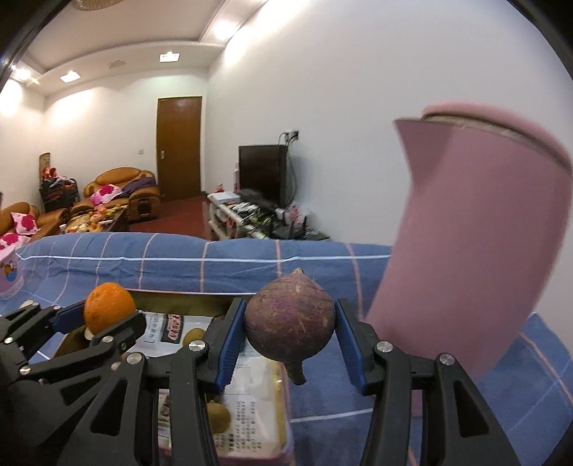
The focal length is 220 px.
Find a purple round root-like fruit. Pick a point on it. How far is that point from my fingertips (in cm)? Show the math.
Where the fingertips would meet: at (290, 307), depth ≈ 12.9 cm
Purple round root-like fruit: at (290, 319), depth ≈ 9.2 cm
Ahead = object depth − fingertip depth = 9.2 − 12.9 = -3.7 cm
Right of the fingertips ≈ 0.0 cm
Down from the fingertips ≈ -0.5 cm
Total distance = √(ahead² + right² + down²) = √((-3.7)² + 0.0² + (-0.5)²) = 3.7 cm
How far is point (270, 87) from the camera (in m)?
1.579
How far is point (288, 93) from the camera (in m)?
1.407
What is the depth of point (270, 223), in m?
1.405
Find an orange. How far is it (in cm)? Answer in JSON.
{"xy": [109, 307], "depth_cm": 11.0}
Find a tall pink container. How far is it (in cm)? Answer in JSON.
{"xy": [466, 244], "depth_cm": 8.1}
